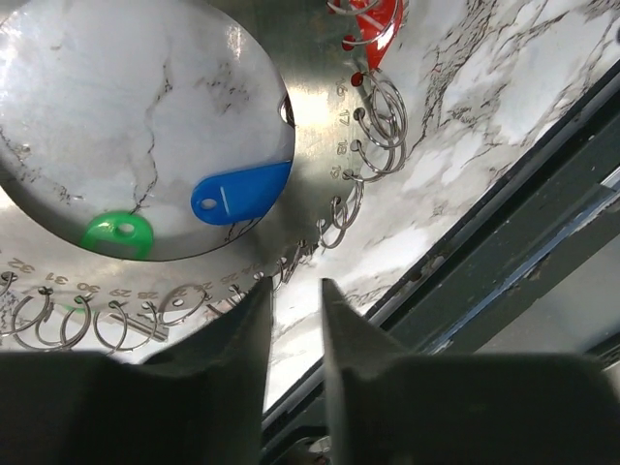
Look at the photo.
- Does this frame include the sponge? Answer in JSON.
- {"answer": false}
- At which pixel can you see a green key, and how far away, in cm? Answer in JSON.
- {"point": [118, 234], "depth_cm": 13.3}
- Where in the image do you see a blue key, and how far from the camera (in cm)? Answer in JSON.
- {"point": [242, 192], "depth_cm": 14.0}
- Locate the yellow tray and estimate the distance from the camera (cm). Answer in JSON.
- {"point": null, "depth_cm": null}
